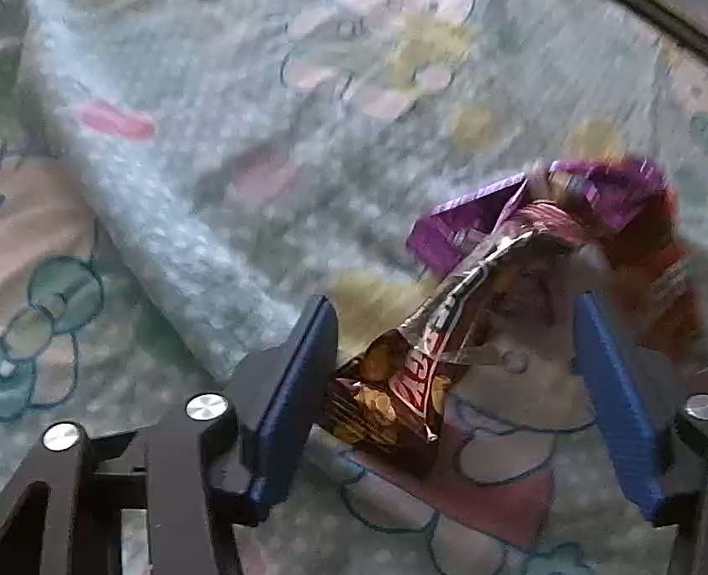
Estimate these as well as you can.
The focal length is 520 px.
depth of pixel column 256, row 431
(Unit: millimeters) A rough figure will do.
80
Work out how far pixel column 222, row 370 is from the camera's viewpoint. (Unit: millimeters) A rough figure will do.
119
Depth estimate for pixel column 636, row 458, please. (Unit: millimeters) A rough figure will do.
74
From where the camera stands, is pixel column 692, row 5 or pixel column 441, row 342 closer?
pixel column 441, row 342
